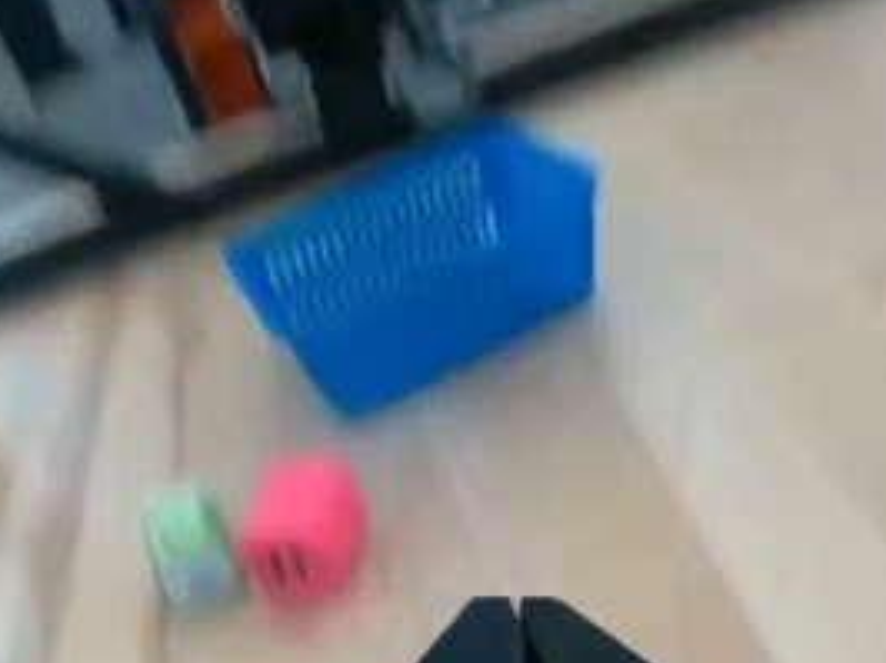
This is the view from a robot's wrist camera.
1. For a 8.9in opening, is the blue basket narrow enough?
yes
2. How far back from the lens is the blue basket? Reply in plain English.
17.2in or so.
